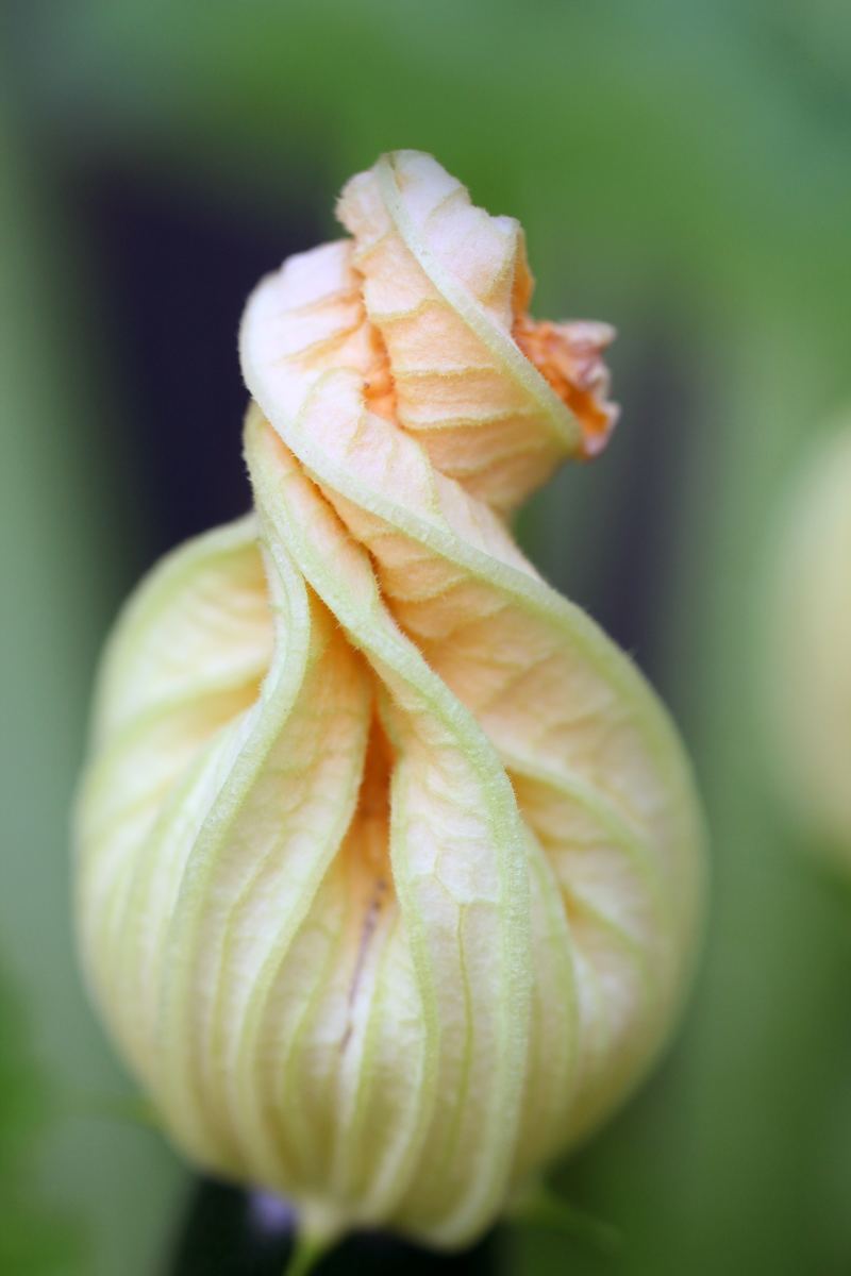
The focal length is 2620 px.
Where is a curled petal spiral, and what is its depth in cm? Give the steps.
Location: (385, 757)
Edges: (378, 1224), (401, 152)
Size in the image = √((401 - 378)² + (1224 - 152)²) = 1072 px
Actual size ≈ 6.3 cm
Distance = focal length × actual size / size in the image = 2620 × 6.3 / 1072 = 15.4 cm
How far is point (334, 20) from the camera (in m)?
0.203
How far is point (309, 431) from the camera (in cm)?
14.3
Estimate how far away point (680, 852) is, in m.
0.168
